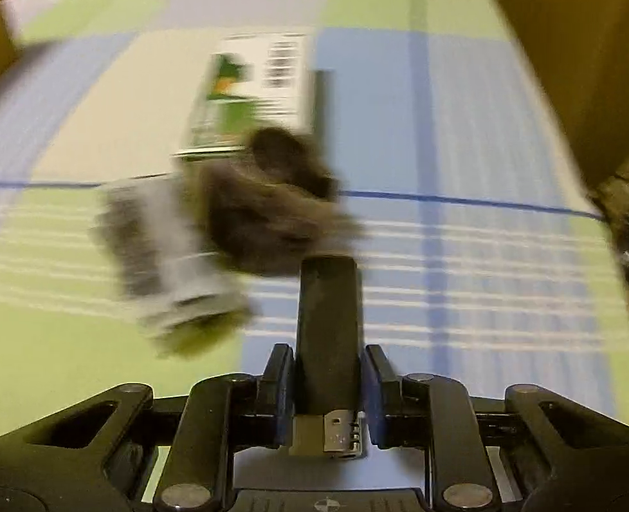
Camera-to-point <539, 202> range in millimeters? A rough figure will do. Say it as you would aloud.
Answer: Two hundred twenty-two millimetres
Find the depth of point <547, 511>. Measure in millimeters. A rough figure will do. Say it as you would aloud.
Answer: Fifty-one millimetres
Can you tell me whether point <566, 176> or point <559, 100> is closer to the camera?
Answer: Point <566, 176>
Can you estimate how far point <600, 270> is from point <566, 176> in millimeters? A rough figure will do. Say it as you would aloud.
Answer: Sixty-two millimetres
